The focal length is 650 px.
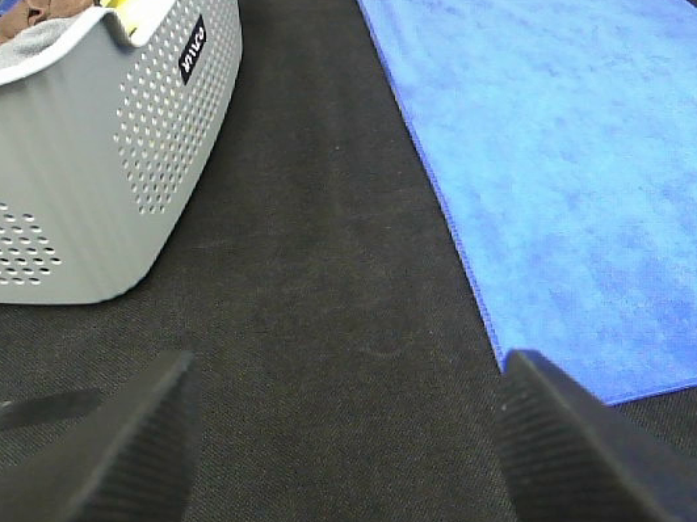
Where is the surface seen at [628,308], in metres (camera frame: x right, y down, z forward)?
(0.183, 0.031, 0.429)

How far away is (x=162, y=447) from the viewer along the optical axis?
0.330 ft

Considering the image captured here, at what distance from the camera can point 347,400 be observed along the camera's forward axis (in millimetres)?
388

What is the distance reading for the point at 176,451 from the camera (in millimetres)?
108

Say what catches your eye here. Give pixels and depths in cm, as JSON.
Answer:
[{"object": "grey basket", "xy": [88, 164], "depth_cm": 34.6}, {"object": "towel", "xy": [572, 152], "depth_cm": 52.0}]

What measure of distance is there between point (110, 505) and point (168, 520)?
27 mm

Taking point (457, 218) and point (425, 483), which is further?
point (457, 218)

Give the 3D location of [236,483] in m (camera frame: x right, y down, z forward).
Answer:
(-0.060, 0.120, 0.359)

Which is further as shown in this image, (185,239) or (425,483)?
(185,239)

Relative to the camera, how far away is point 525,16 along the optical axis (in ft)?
2.10

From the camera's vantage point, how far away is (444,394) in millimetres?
391

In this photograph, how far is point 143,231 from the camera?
0.42m

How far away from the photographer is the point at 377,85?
57.5 centimetres

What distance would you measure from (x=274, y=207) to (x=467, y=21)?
1.001 feet

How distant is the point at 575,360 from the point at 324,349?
155 millimetres

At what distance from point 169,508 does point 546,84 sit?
54.7cm

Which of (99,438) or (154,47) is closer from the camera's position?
(99,438)

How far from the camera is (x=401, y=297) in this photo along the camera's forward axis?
434 mm
